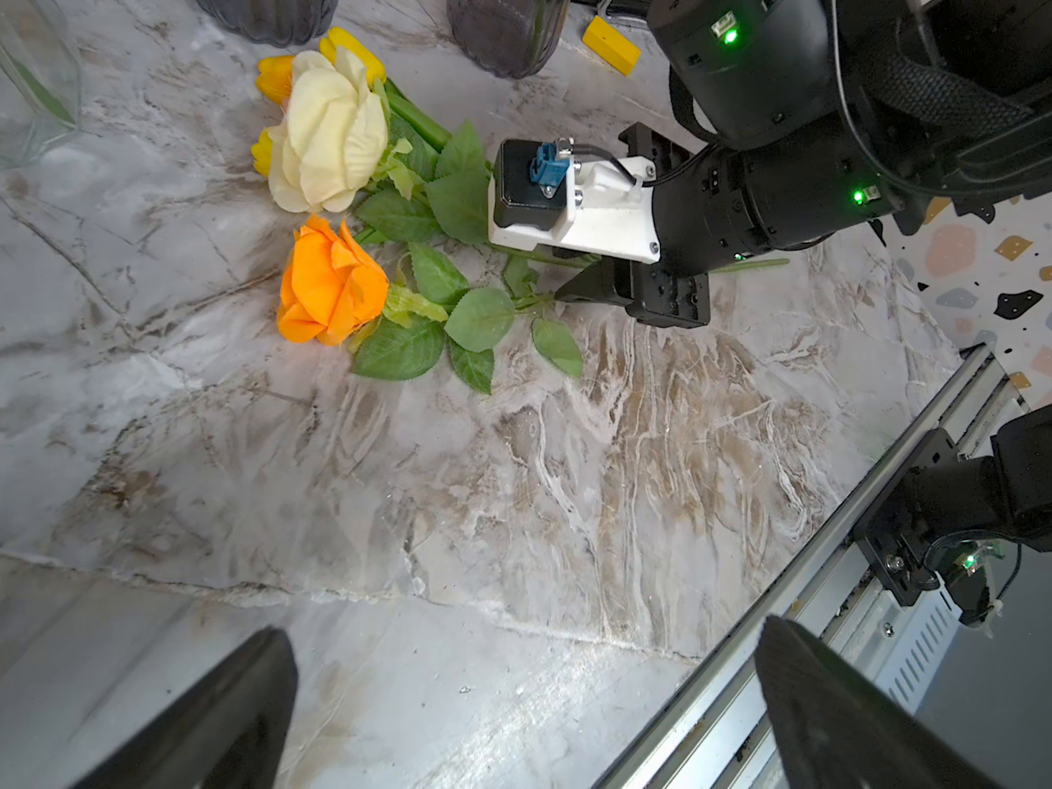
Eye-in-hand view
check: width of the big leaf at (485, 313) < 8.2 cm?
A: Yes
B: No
A: Yes
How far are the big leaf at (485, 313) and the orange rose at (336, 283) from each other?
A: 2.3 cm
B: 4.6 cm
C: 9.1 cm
C: 9.1 cm
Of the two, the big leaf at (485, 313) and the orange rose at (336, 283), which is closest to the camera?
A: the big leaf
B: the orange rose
B: the orange rose
